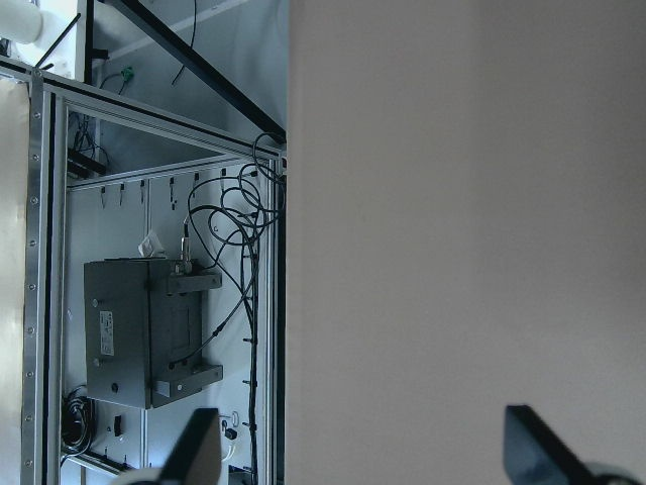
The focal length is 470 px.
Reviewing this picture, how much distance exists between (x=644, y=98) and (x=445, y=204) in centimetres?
17.0

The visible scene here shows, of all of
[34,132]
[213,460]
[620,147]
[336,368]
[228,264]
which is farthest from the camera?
[228,264]

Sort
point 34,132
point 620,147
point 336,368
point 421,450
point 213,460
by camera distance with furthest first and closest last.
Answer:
point 34,132 > point 336,368 > point 421,450 > point 620,147 > point 213,460

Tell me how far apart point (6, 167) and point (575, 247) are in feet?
2.37

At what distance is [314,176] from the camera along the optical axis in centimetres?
51.0

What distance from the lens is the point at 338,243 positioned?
1.586ft

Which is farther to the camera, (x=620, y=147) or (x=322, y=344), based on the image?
(x=322, y=344)

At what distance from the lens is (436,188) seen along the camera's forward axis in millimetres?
437

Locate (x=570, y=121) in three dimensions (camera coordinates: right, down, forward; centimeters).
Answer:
(20.2, -10.1, 38.3)

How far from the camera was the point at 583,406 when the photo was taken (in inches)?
13.72

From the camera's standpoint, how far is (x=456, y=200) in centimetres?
42.6

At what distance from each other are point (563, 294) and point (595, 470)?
0.421 feet

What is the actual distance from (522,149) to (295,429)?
34.6 centimetres

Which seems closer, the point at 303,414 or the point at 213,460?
the point at 213,460

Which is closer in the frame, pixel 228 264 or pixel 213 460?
pixel 213 460

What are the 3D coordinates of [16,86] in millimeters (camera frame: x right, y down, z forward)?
(-443, -229, 674)

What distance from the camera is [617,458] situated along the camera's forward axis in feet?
1.08

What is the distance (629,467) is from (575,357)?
8.0 centimetres

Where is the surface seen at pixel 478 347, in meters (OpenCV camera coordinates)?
(0.132, 0.086, 0.398)

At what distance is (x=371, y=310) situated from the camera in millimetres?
456

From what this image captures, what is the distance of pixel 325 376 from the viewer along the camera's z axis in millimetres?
472

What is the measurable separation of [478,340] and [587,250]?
0.366 feet

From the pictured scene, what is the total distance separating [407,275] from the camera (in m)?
0.44
